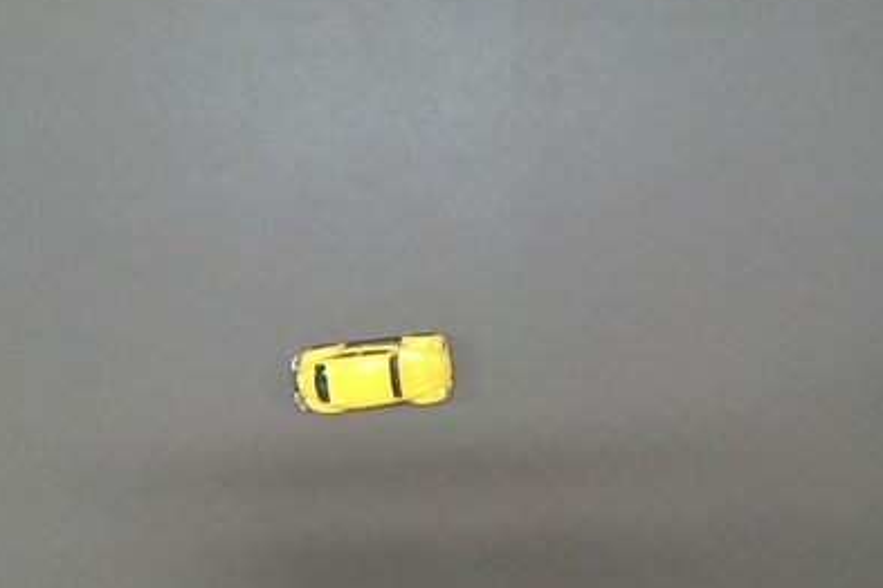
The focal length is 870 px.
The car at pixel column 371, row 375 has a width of 0.043 m.
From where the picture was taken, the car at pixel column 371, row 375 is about 0.579 m away.
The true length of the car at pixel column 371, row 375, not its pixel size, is 0.106 m.
